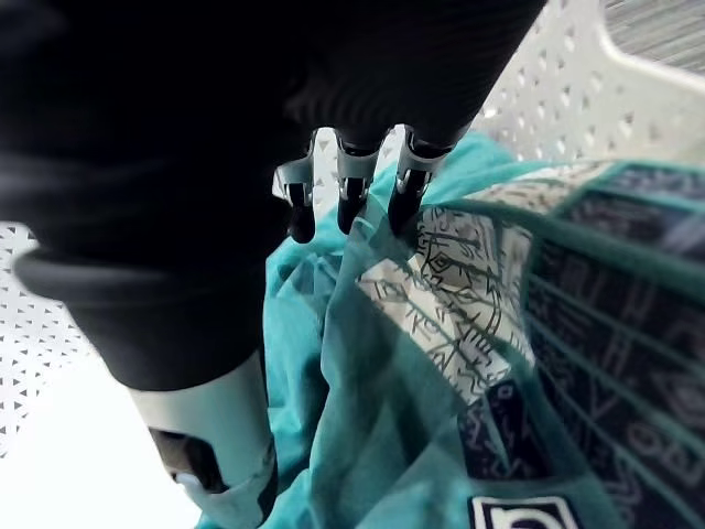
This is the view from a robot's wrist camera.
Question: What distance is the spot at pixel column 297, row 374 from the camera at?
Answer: Approx. 15.2 cm.

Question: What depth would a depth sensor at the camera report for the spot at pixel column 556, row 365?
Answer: Approx. 9.8 cm.

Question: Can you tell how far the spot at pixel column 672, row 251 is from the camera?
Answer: Approx. 7.6 cm.

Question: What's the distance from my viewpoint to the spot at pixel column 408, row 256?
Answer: Approx. 13.4 cm.

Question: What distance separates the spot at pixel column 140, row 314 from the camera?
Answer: Approx. 5.6 cm.

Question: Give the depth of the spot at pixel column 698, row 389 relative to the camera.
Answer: Approx. 7.1 cm.

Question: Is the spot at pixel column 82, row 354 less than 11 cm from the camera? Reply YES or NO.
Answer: NO.

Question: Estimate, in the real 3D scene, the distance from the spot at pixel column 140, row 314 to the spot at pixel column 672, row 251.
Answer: Approx. 11.2 cm.

